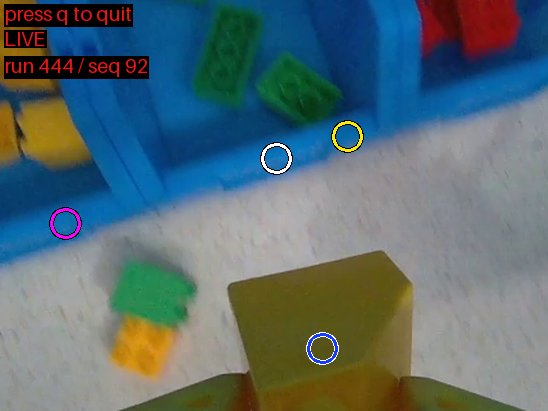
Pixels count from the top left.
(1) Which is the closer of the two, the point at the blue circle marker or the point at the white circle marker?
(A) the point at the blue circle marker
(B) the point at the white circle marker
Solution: A
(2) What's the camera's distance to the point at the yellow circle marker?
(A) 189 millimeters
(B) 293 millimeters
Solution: B
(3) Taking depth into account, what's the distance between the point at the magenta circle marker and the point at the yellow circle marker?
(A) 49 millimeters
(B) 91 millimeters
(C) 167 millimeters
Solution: C
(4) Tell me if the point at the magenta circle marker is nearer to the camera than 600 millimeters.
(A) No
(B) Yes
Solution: B
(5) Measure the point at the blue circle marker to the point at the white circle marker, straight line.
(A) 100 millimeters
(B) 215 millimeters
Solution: B
